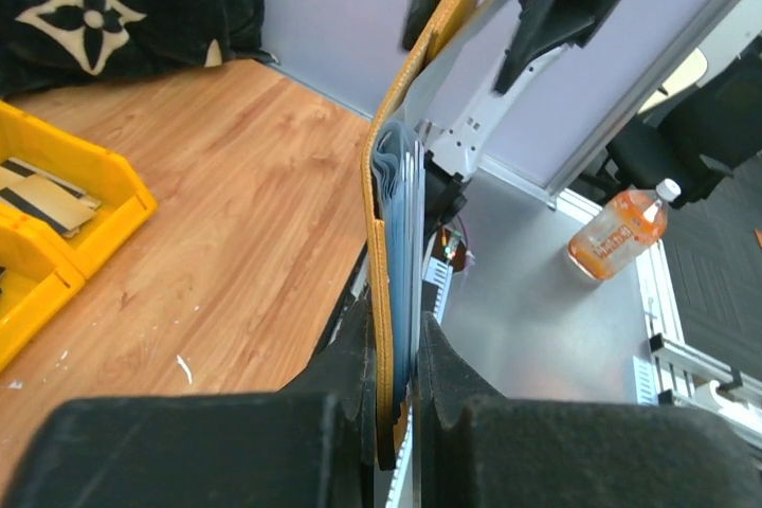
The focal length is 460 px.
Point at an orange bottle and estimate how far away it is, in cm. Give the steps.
Pixel: (622, 232)
Edges: (582, 270), (673, 181)
Apparent span = sqrt((673 - 582)**2 + (270 - 181)**2) = 127 px
True span ~ 20.2 cm
Distance = focal length * true span / apparent span = 460 * 20.2 / 127 = 73.2 cm
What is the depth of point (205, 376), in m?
0.467
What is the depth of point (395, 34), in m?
0.806
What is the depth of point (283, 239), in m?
0.607
